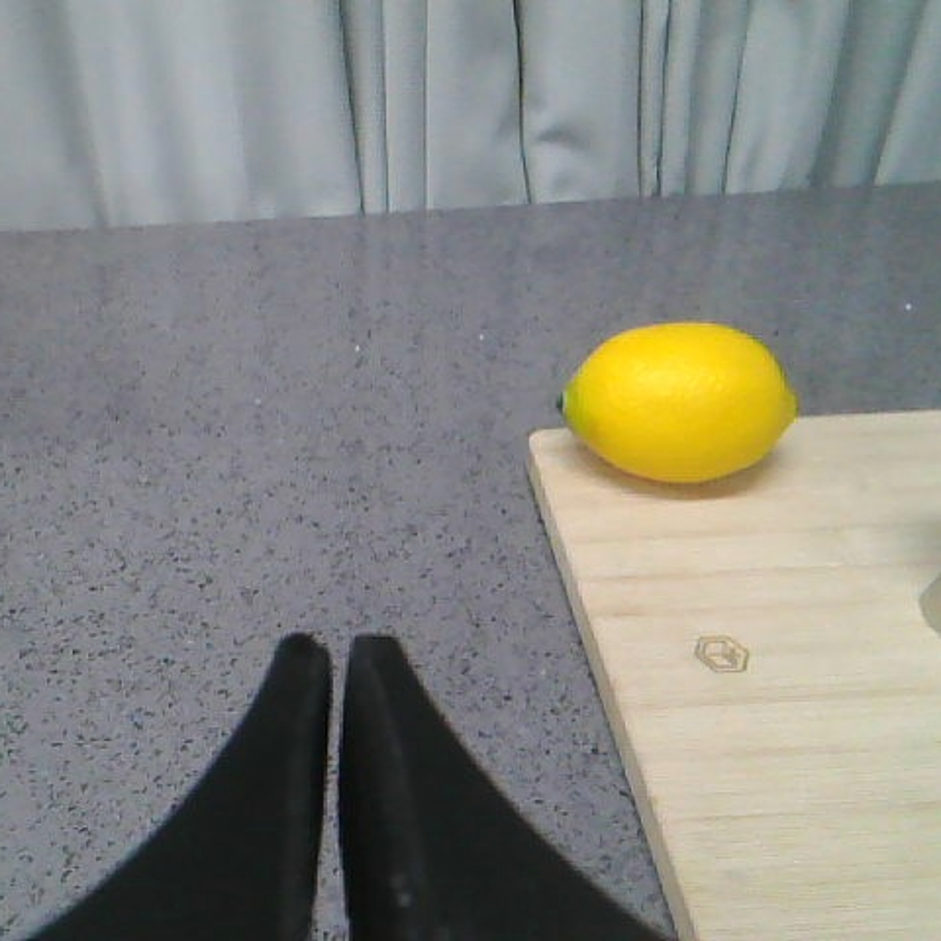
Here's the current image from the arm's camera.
[INFO] the lemon offset left or right of the gripper: Right: 134 mm
[INFO] the board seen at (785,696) side relative to gripper (left/right): Right
[INFO] TCP approach offset of the lemon: 250 mm
